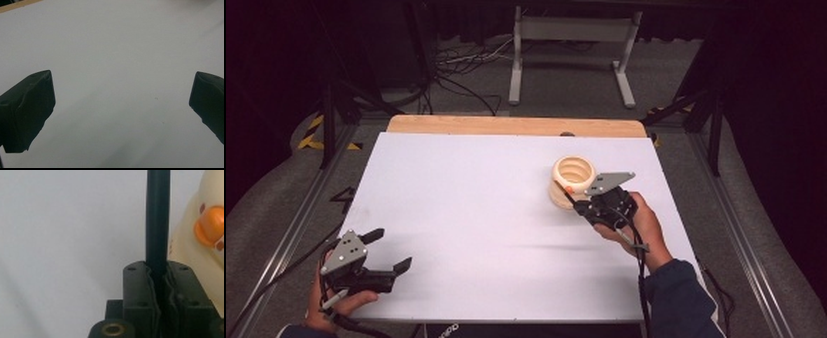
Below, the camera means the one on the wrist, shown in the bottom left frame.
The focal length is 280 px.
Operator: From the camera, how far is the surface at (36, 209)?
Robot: 22.8 cm from the camera.
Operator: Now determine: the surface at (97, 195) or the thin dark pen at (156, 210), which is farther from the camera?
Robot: The surface at (97, 195), I'd say.
